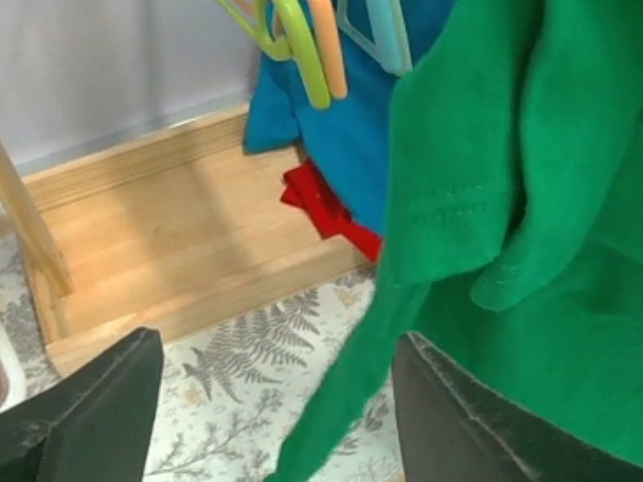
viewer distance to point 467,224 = 18 cm
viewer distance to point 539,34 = 15 cm
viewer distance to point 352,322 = 68 cm
